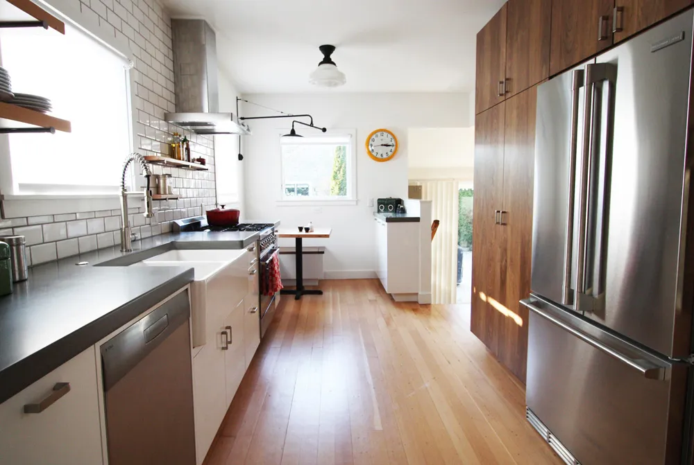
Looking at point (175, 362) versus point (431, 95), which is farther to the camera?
point (431, 95)

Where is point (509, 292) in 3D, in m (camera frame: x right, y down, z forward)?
(1.02, 0.37, 2.34)

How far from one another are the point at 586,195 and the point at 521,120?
33.0 inches

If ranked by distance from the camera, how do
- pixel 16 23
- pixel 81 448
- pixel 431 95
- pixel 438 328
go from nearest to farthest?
pixel 81 448 < pixel 16 23 < pixel 438 328 < pixel 431 95

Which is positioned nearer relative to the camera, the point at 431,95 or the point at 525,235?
the point at 525,235

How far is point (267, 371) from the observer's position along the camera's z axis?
2.64 metres

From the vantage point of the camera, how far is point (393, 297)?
14.3 feet

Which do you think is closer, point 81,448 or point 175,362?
point 81,448

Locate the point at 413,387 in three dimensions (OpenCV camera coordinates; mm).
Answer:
(433, 1000, 2408)

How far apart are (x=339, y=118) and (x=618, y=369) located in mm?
4559

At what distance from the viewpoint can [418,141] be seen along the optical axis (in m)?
6.02

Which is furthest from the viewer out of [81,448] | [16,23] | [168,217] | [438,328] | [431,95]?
[431,95]

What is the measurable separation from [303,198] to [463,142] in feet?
8.92

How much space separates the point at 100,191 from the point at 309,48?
2423 mm

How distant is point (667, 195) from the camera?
118 centimetres

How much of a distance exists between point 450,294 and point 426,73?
362 centimetres

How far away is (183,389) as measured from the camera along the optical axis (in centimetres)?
139

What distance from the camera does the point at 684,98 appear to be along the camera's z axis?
3.70 ft

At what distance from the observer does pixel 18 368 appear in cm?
65

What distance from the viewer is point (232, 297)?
80.9 inches

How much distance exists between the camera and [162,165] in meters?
2.76

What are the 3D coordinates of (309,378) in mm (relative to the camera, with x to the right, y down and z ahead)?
(-258, 998, 2539)

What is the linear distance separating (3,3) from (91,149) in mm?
996
